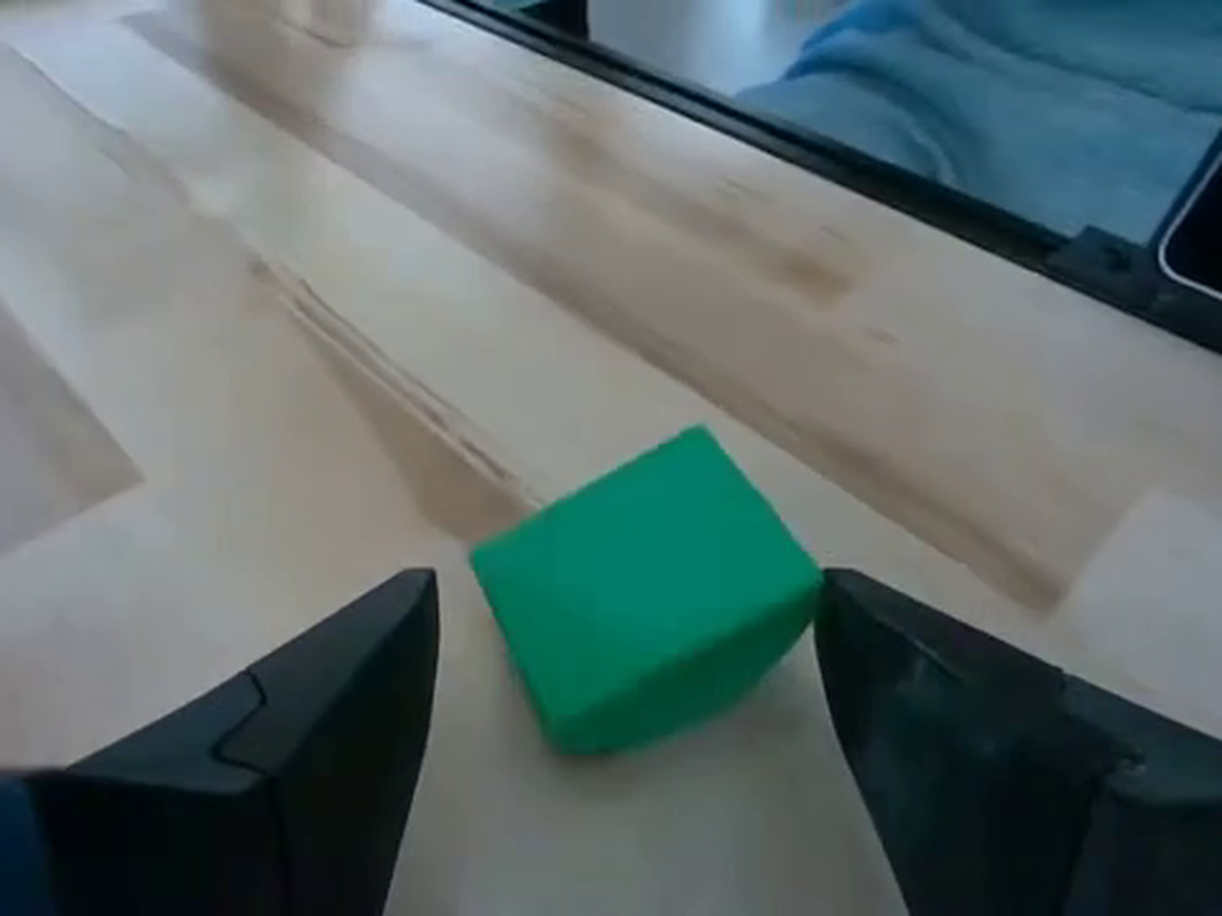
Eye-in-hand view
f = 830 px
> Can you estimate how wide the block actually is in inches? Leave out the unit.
1.5
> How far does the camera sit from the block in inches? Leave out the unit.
4.1
